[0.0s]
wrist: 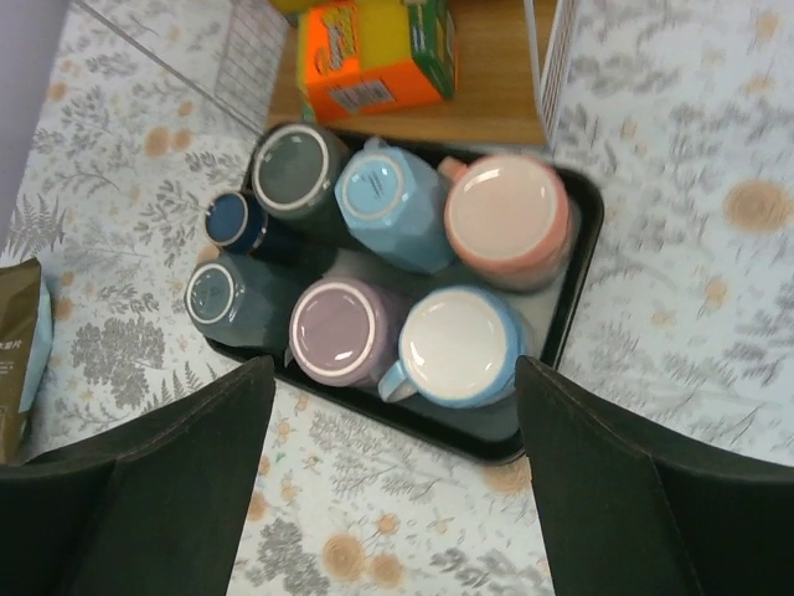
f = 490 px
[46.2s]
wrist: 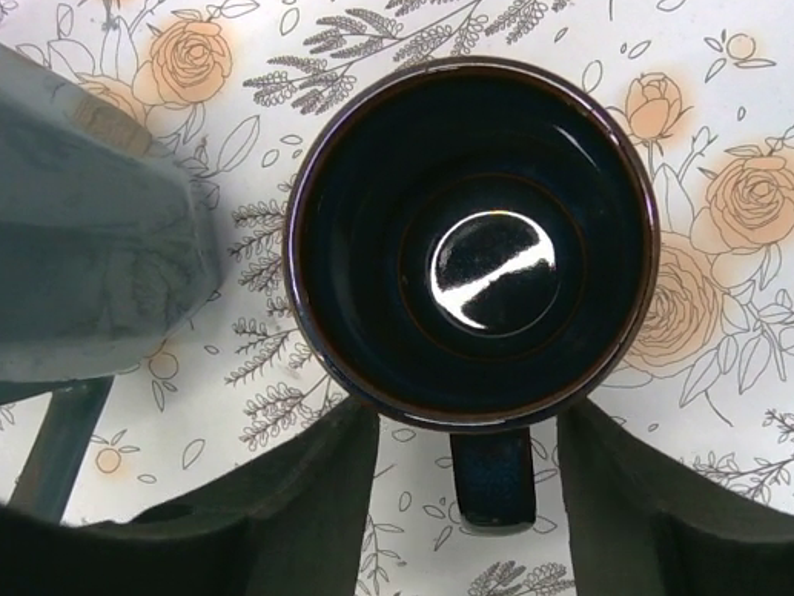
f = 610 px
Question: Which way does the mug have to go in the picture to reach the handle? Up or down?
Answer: down

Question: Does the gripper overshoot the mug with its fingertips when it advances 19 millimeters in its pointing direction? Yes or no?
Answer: no

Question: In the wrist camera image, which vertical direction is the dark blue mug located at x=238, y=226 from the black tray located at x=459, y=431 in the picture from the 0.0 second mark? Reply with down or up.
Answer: up

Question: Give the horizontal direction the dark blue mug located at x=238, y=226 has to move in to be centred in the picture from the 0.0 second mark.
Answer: right

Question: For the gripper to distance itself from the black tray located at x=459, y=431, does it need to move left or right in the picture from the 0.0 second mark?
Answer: left

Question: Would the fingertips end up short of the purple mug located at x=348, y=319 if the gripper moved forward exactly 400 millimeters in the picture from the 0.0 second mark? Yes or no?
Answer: no

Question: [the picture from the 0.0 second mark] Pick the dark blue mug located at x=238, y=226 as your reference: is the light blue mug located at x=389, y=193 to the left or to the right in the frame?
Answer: right

